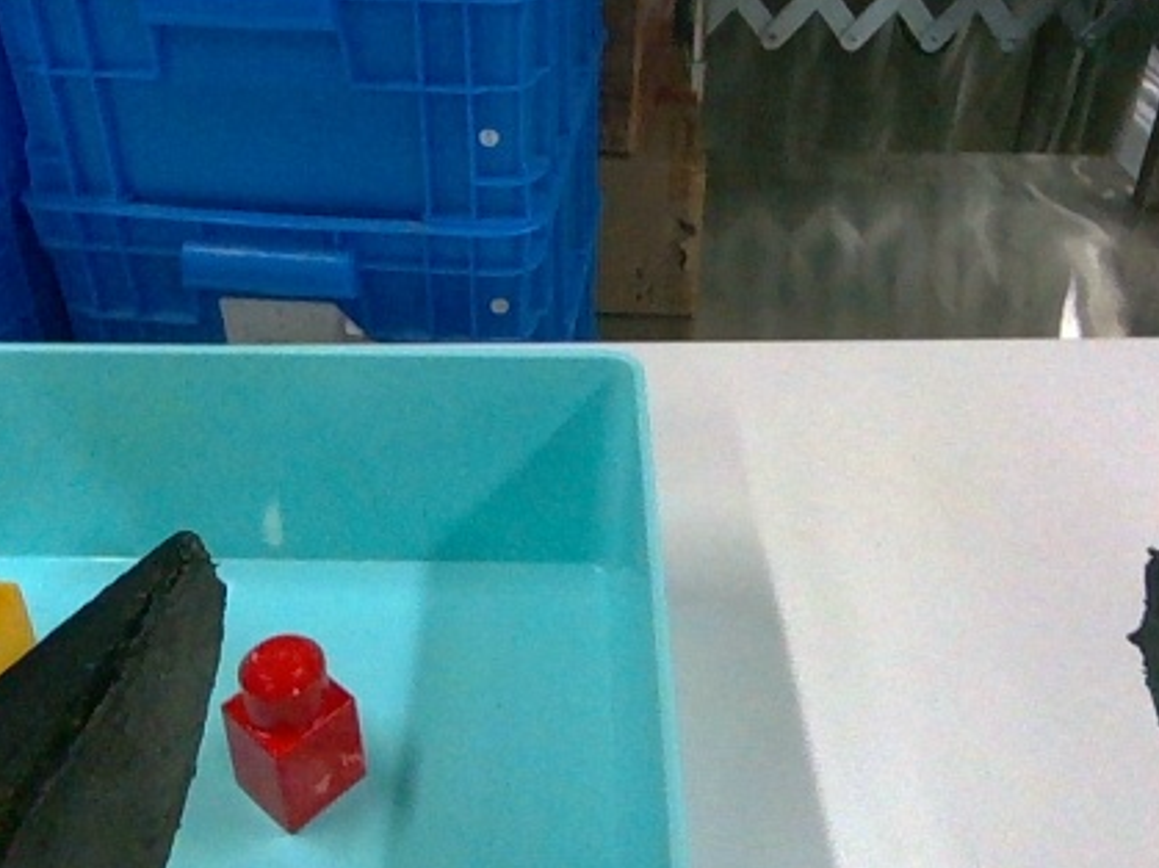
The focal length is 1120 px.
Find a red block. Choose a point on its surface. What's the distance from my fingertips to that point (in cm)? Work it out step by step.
Where the fingertips would meet: at (673, 553), depth ≈ 10.1 cm
Red block: at (291, 714), depth ≈ 33.5 cm
Ahead = object depth - fingertip depth = 33.5 - 10.1 = 23.4 cm
Right of the fingertips ≈ -9.4 cm
Down from the fingertips ≈ 10.2 cm
Distance = √(ahead² + right² + down²) = √(23.4² + (-9.4)² + 10.2²) = 27.2 cm
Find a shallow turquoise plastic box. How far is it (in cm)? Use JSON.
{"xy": [432, 510], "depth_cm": 44.0}
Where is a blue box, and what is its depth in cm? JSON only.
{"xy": [327, 78], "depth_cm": 60.3}
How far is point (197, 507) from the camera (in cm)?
44.2
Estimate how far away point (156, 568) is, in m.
0.09
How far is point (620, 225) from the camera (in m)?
1.08
